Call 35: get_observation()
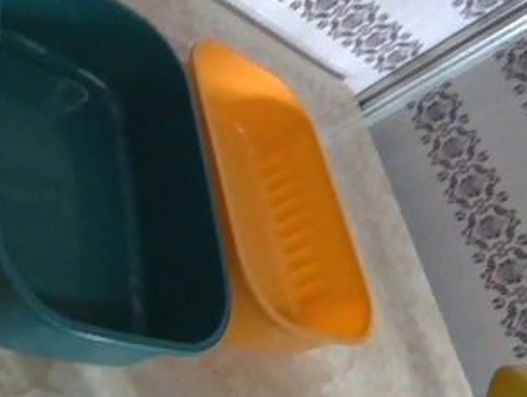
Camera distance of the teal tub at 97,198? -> around 43.6 cm
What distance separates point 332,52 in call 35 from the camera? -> around 92.5 cm
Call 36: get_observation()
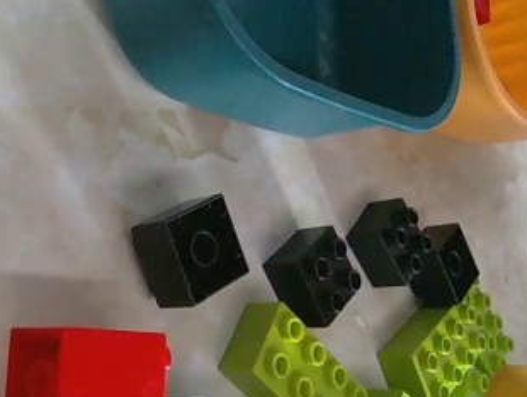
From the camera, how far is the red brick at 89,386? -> around 18.7 cm
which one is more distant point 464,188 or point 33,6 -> point 464,188
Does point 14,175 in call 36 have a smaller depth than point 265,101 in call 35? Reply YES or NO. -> YES
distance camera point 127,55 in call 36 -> around 24.9 cm
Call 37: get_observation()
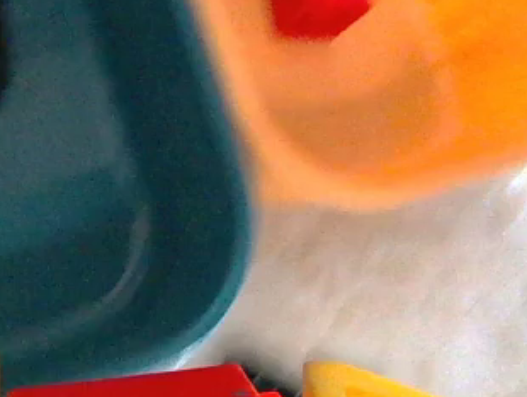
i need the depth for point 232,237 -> around 20.3 cm
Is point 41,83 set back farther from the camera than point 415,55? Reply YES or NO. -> NO
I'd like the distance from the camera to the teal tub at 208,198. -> around 21.6 cm
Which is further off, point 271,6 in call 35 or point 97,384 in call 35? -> point 271,6 in call 35
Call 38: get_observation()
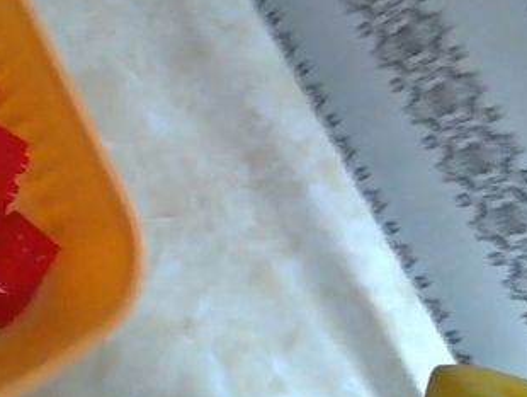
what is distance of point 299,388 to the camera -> around 46.5 cm
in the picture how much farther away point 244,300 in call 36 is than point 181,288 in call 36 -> around 5.1 cm
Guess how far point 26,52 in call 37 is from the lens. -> around 24.6 cm
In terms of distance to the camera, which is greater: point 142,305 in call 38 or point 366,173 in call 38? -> point 366,173 in call 38
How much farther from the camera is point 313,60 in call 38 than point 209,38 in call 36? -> 45.1 cm
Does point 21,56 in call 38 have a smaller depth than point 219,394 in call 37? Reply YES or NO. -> NO
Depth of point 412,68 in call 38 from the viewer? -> around 62.5 cm
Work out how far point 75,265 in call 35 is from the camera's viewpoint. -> around 39.3 cm
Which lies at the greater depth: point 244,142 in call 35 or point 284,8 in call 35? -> point 284,8 in call 35
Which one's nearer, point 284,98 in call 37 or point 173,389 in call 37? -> point 173,389 in call 37
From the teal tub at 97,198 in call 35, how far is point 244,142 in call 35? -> around 21.8 cm
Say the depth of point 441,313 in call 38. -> around 69.0 cm
